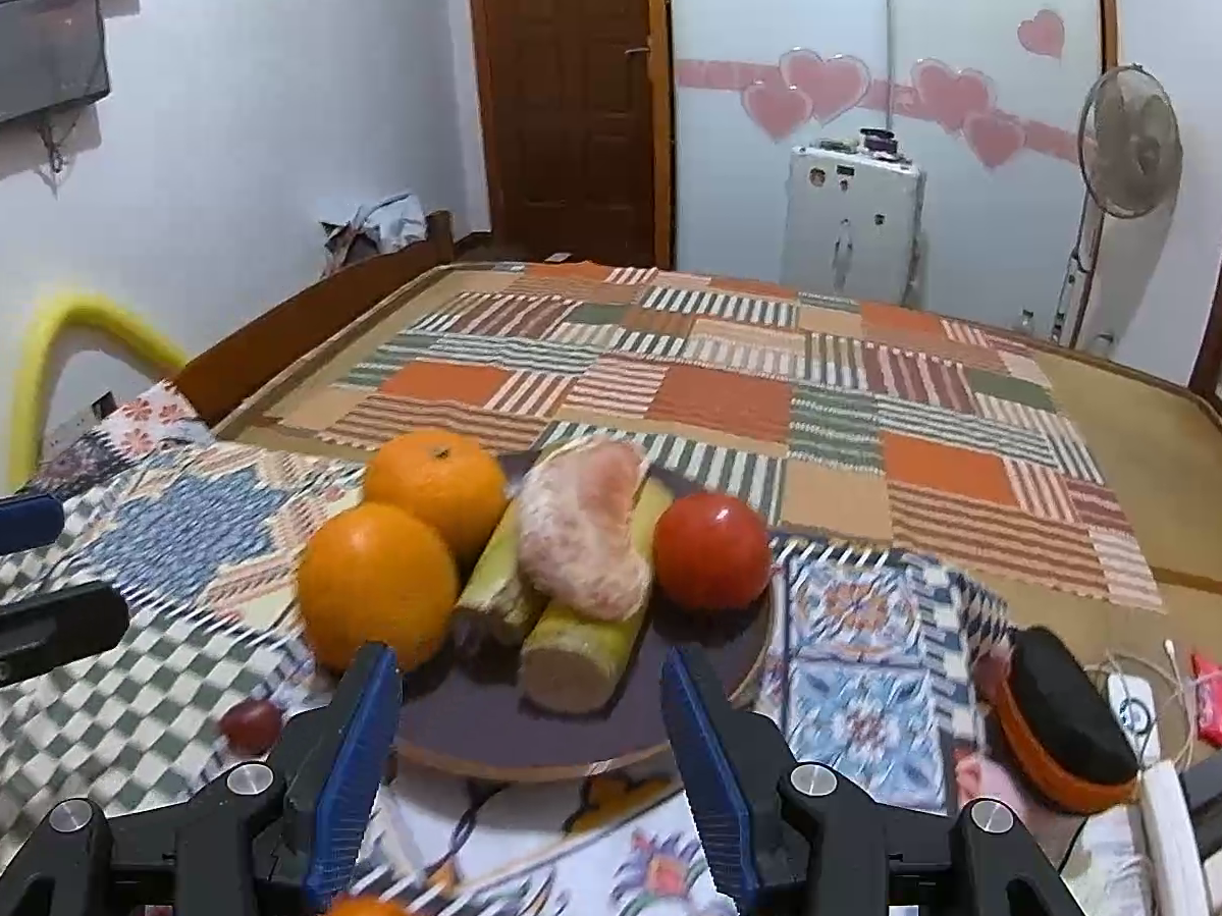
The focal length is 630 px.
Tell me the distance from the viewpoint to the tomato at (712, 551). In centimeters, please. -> about 22.8 centimeters
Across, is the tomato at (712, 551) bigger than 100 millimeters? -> no
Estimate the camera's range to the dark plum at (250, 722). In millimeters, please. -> about 218 millimeters
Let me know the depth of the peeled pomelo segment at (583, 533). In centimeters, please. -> about 22.1 centimeters
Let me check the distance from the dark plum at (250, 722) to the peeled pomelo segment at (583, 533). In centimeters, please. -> about 14.7 centimeters
